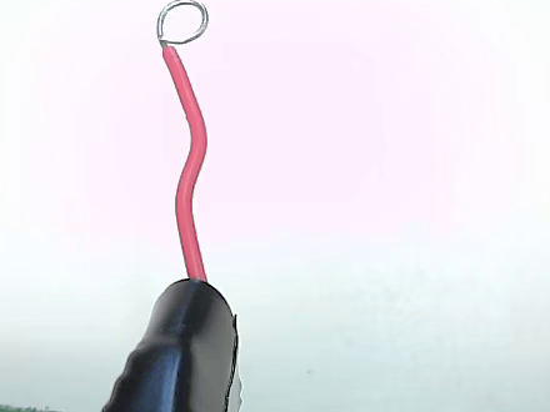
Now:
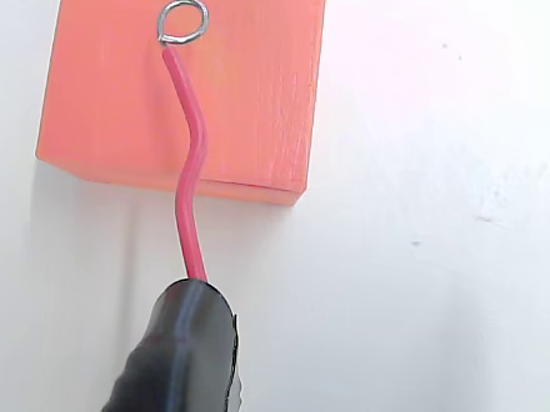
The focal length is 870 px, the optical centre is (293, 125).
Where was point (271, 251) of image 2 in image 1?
out of view
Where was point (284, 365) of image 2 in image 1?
out of view
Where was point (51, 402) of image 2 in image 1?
out of view
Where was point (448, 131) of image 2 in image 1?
out of view
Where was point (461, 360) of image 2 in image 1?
out of view
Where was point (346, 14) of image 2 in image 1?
out of view
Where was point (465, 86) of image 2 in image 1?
out of view
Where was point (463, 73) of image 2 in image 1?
out of view
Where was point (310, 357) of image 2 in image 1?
out of view
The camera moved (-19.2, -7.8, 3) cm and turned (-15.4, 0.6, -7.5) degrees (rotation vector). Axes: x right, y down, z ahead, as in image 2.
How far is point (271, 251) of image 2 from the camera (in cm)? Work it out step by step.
In image 1: out of view, so can't triangulate
Depth ~ 19.8 cm
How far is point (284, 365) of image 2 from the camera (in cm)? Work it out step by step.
In image 1: out of view, so can't triangulate
Depth ~ 19.4 cm
